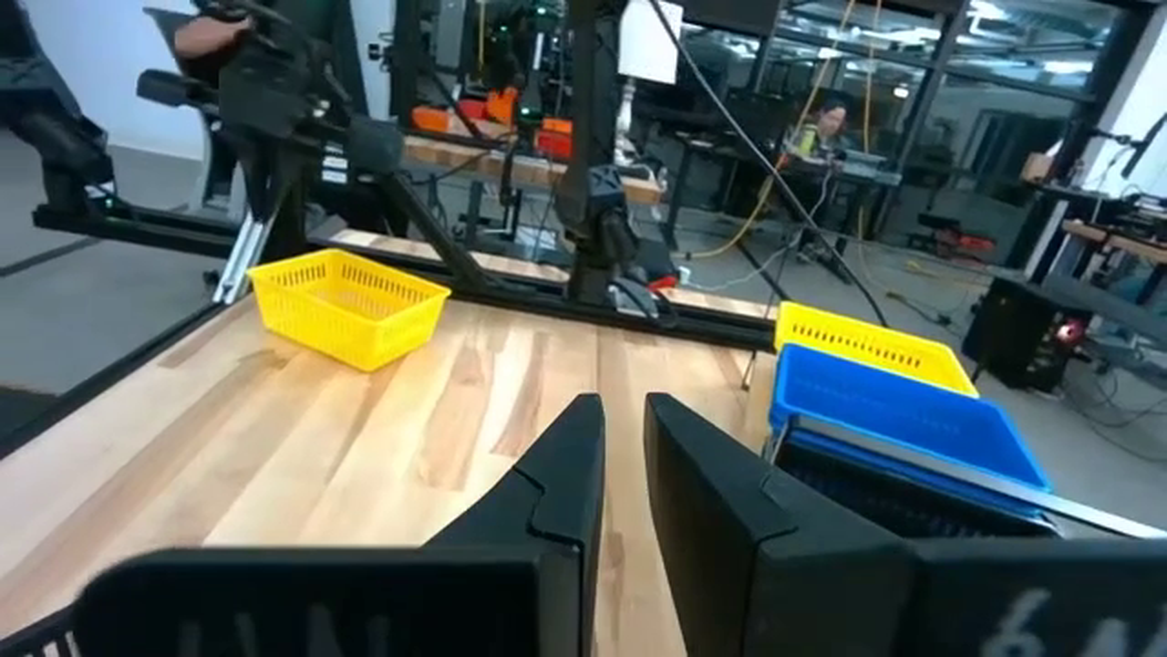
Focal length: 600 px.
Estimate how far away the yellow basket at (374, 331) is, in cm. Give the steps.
True span ≈ 16.4 cm
Opposite edges: (248, 273), (428, 338)
Span in pixels = √((428 - 248)² + (338 - 273)²) = 191 px
Depth = focal length × true span / span in pixels = 600 × 16.4 / 191 = 51.5 cm
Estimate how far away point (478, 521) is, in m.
0.064
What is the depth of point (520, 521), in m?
0.063
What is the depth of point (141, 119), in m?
3.501
